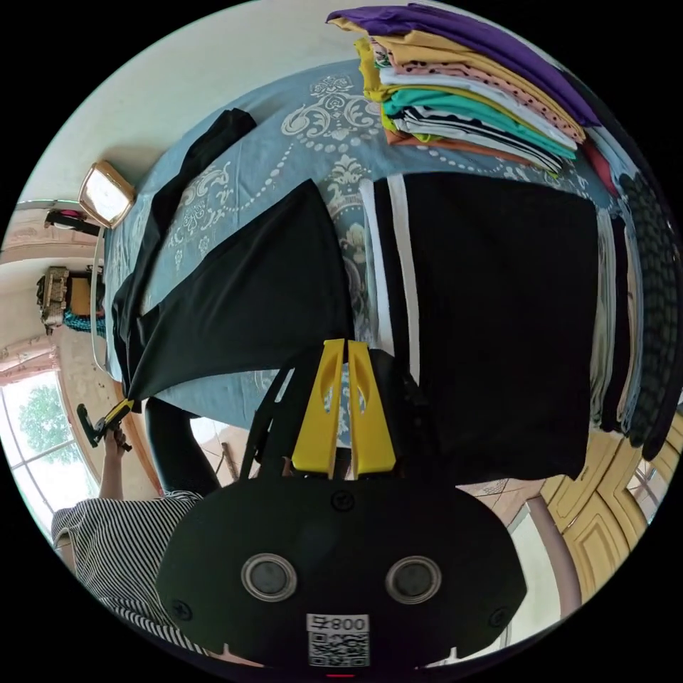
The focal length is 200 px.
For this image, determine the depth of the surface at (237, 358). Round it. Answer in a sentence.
The camera sees the surface at (237, 358) at a depth of 36 centimeters.
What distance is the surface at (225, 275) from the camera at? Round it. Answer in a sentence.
The distance between the lens and the surface at (225, 275) is 36 centimeters.
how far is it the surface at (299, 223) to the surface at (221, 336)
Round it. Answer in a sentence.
The straight-line distance between the surface at (299, 223) and the surface at (221, 336) is 27 centimeters.
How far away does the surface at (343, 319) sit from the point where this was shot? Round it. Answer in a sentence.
Seen from the camera, the surface at (343, 319) lies at a depth of 30 centimeters.
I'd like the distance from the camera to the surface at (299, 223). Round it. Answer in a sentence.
The surface at (299, 223) appears at a camera distance of 31 centimeters.
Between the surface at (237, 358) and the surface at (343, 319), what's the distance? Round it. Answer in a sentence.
The surface at (343, 319) lies at a distance from the surface at (237, 358) of about 23 centimeters.
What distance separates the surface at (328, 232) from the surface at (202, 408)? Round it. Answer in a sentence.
Taking depth into account, the surface at (328, 232) and the surface at (202, 408) are 52 centimeters apart.
